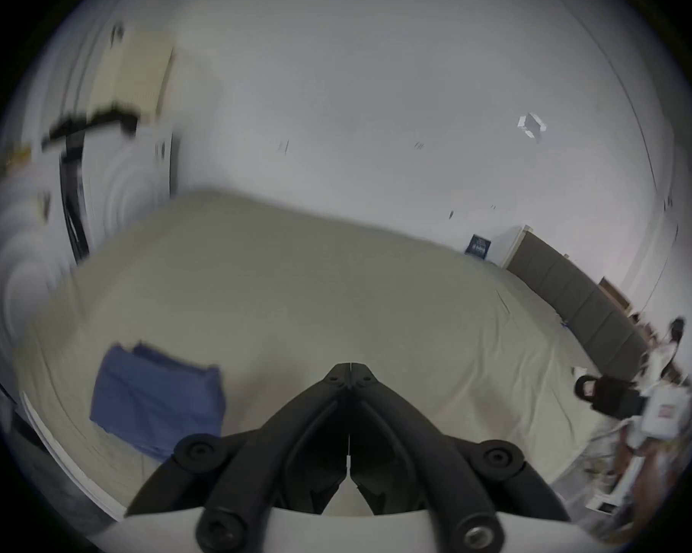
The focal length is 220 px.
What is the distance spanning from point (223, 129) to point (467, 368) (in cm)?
138.6

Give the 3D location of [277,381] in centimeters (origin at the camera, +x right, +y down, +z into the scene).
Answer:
(-11.1, 16.8, 31.2)

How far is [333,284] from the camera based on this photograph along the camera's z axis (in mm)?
571

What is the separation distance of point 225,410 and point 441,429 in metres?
0.350

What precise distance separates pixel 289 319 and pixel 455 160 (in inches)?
44.23

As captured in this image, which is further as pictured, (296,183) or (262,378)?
(296,183)

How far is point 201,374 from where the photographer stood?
27.0 centimetres

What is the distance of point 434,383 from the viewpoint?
1.228 feet

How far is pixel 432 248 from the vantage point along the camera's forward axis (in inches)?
42.57

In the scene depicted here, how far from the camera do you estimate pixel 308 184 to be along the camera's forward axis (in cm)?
101.4

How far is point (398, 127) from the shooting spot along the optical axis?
872 mm

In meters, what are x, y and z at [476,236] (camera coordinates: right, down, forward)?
(0.822, -0.257, 1.192)

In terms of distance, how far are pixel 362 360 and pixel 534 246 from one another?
1348mm

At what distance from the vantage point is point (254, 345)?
353 mm

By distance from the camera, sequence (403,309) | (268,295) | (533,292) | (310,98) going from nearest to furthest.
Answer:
1. (268,295)
2. (403,309)
3. (310,98)
4. (533,292)

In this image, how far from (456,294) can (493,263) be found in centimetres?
86.0

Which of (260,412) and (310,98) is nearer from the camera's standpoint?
(260,412)

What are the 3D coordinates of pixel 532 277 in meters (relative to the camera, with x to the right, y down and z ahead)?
(1.126, 0.008, 0.982)

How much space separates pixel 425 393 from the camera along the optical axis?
352 millimetres

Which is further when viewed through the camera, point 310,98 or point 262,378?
point 310,98

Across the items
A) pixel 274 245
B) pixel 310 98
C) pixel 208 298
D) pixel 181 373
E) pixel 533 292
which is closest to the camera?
pixel 181 373

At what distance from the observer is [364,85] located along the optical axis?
751 millimetres

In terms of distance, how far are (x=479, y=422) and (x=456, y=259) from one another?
908 mm
